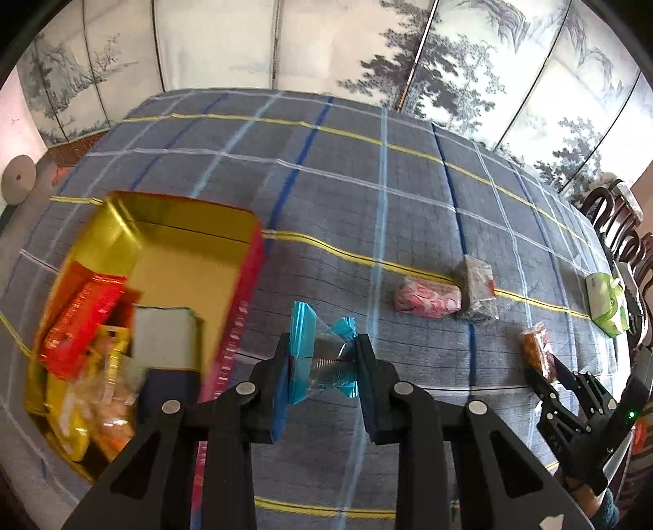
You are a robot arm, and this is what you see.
**Question:** Find the depth of the surface at (403, 126).
**Answer:** 38.0 cm

**Question:** How much distance separates the camera from the surface at (396, 307)?
**Answer:** 20.8 cm

**Question:** What is the depth separation between the surface at (398, 420) and the surface at (219, 126), the farther of the two?
**Answer:** 24.6 cm

**Question:** Let me know the depth of the surface at (330, 440).
**Answer:** 15.2 cm

**Question:** Give me the depth of the surface at (478, 110).
**Answer:** 68.5 cm

